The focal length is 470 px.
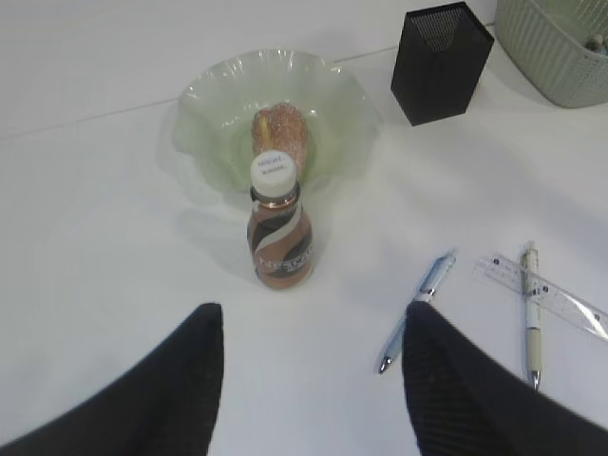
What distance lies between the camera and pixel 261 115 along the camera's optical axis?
49.2 centimetres

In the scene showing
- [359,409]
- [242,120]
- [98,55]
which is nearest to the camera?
[359,409]

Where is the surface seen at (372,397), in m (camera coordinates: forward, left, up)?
(0.396, -0.057, -0.156)

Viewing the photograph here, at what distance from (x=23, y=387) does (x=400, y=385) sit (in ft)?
1.061

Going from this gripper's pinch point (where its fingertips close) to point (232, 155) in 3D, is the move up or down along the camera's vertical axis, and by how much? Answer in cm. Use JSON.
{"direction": "up", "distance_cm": 9.8}

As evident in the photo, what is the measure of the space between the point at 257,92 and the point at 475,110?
26.7 centimetres

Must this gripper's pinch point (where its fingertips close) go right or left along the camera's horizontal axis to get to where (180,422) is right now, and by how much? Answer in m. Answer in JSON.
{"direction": "left", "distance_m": 0.025}

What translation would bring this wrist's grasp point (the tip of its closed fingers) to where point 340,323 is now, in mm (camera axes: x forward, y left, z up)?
(311, -30, -70)

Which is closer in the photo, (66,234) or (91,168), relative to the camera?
(66,234)

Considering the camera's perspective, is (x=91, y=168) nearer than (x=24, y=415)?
No

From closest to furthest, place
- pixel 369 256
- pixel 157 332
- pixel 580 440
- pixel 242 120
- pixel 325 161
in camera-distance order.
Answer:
pixel 580 440, pixel 157 332, pixel 369 256, pixel 325 161, pixel 242 120

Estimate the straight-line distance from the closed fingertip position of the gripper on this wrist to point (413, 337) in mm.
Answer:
26

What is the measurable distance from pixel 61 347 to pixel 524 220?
46.6cm

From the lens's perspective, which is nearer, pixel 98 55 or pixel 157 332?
pixel 157 332

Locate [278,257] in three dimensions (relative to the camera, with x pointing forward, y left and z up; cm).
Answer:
(38.8, 2.2, -3.8)

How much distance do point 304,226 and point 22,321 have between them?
28.1 centimetres

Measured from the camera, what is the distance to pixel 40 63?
62.9 cm

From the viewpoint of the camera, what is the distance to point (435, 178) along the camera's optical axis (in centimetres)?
52.1

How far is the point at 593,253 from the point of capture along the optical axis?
46.7cm

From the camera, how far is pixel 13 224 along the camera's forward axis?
49.3 centimetres

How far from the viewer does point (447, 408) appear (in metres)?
0.089

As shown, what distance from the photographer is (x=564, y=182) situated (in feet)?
1.688

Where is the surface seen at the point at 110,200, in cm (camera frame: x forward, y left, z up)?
(50.8, 21.0, 1.3)

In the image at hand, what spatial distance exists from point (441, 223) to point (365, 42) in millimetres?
301

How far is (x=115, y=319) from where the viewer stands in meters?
0.436

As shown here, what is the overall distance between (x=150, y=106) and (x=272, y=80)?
0.156 m

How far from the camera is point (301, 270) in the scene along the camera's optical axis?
1.374 feet
